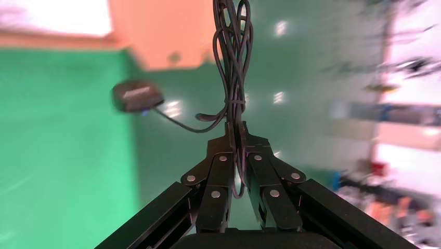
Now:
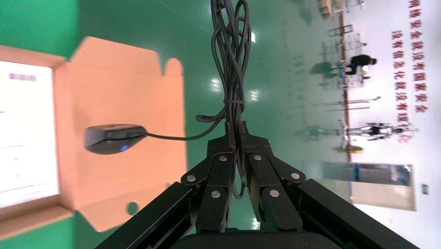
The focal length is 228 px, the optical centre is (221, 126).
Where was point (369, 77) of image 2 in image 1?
[422, 2]
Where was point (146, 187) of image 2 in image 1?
[184, 52]
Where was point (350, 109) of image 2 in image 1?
[390, 42]
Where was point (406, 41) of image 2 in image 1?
out of view
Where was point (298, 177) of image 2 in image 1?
on the gripper
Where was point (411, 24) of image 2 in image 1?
out of view
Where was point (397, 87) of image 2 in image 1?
out of view
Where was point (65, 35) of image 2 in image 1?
out of view
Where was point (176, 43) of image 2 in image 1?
out of view
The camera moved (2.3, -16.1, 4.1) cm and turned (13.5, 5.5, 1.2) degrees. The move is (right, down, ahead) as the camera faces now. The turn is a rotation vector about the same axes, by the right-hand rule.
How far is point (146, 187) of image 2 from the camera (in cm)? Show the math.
Same point in image 1: (184, 52)
Lens distortion: small
Corrected for the turn = (184, 52) rotated by (-13.5, -5.5, -1.2) degrees = (162, 108)
Parallax in y = 108 - 187 = -79 px
Pixels from centre = 108 - 126 = -18 px
Depth = (focal length * move down - pixels from centre * move ahead) / parallax = (228 * (-16.1) - (-18) * 4.1) / (-79) = (-3670.8 - (-73.8)) / (-79) = -3597 / (-79) = 45.5 cm
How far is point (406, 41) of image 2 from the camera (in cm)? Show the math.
Same point in image 1: out of view, so can't triangulate
Depth ≈ 335.8 cm
